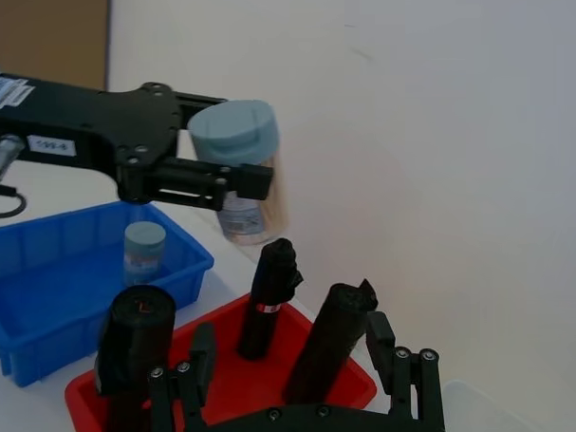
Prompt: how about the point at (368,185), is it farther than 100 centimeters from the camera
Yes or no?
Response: no

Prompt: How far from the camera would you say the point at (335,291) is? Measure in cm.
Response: The depth is 35.7 centimeters.

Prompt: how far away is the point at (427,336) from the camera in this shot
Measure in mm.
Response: The point at (427,336) sits about 455 millimeters away.

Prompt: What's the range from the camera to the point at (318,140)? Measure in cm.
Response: Depth: 49.2 centimeters.

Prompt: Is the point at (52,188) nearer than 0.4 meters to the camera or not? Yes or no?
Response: no

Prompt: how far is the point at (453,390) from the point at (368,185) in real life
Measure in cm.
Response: Close to 23.6 centimeters.

